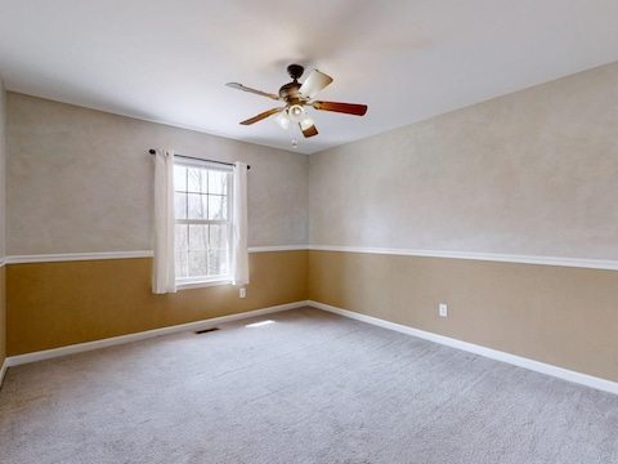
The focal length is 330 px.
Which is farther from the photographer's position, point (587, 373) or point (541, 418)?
point (587, 373)

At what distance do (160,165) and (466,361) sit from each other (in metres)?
3.71

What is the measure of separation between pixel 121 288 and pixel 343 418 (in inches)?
106

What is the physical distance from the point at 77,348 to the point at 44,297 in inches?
23.7

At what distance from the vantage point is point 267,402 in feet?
7.74

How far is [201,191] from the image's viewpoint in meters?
4.20

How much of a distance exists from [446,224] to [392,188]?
82 centimetres

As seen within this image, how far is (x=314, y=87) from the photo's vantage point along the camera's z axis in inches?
88.3

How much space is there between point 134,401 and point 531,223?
11.3ft

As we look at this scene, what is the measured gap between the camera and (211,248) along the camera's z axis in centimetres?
432

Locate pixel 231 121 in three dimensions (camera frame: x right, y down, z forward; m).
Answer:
(-0.88, -1.25, 3.76)

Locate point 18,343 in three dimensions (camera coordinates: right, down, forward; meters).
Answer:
(-2.62, 1.01, 3.00)

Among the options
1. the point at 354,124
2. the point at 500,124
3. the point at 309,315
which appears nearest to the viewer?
the point at 500,124

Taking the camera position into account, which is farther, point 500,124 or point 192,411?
point 500,124

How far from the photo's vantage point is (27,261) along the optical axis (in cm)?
303

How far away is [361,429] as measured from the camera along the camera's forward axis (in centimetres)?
204

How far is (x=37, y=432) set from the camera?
202 centimetres

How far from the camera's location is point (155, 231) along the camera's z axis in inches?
145

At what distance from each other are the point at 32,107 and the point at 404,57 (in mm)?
3297

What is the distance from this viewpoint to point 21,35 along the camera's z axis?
7.03ft

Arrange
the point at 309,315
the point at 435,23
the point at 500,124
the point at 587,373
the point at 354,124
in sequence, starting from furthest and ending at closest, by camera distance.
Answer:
1. the point at 309,315
2. the point at 354,124
3. the point at 500,124
4. the point at 587,373
5. the point at 435,23

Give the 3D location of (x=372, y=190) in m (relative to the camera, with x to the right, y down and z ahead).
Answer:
(0.82, -0.54, 4.26)

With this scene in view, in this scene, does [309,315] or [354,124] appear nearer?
[354,124]
